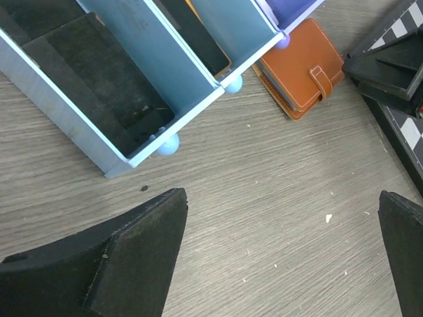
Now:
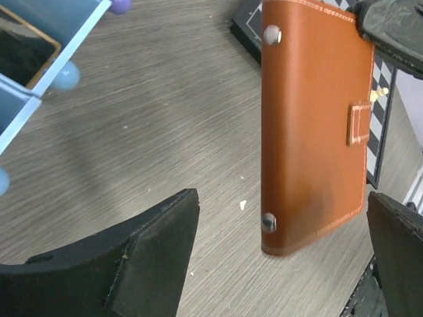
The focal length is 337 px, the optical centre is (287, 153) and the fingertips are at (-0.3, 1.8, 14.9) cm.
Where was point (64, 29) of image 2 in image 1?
[237, 52]
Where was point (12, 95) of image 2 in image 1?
[208, 82]
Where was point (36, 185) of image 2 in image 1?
[180, 154]
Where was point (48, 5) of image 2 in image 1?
[235, 32]
